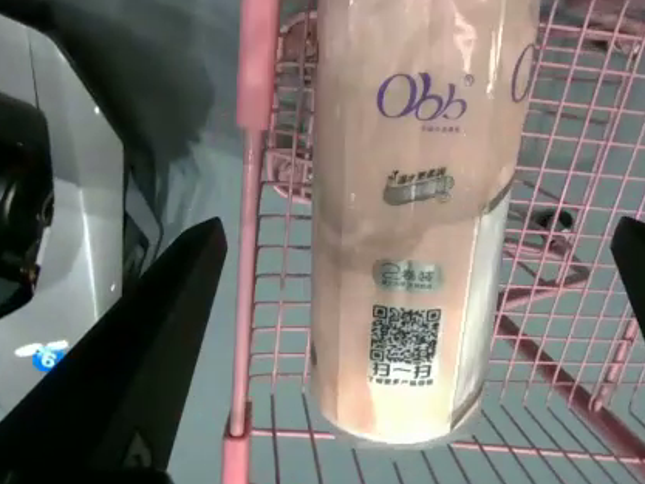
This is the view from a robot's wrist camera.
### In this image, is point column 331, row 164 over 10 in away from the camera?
No

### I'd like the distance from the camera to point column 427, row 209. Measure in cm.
17 cm

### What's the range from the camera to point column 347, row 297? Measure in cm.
20 cm

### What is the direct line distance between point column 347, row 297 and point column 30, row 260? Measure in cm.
79 cm

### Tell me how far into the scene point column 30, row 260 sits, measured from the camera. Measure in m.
0.84 m

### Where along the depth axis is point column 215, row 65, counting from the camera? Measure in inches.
35 in

